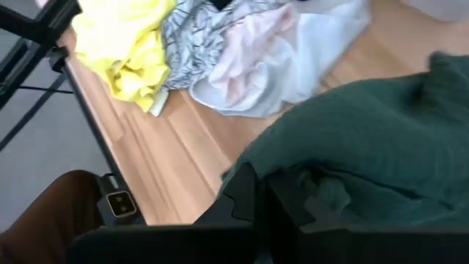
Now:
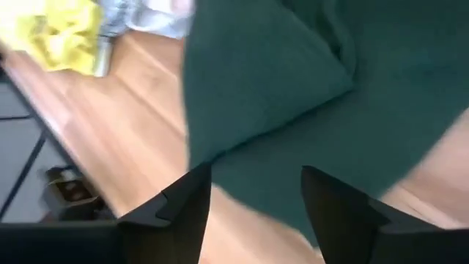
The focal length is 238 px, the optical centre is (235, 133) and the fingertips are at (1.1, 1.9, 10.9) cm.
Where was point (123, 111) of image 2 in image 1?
[167, 150]
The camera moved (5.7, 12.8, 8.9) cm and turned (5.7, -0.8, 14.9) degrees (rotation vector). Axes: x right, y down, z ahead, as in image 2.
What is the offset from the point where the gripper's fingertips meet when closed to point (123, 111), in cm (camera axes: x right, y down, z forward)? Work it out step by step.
Match in image 1: (167, 150)
Lens distortion: small
With the camera's turn undone = (167, 150) rotated by (-5.7, 0.8, -14.9) degrees = (179, 190)
Disparity in y = 190 − 111 = 79 px
Pixels from centre = 190 − 133 = 57 px
Depth = (focal length × move down − pixels from centre × move ahead) / disparity = (238 × 12.8 − 57 × 8.9) / 79 = (3046.4 − 507.3) / 79 = 2539.1 / 79 = 32.1 cm
Right of the camera ≈ -15.3 cm
Down from the camera ≈ -2.9 cm
Offset = (right, down, depth) − fingertips = (-15.3, -2.9, 32.1) − (1.1, 1.9, 10.9) = (-16.4, -4.8, 21.2) cm
Between the fingers? no
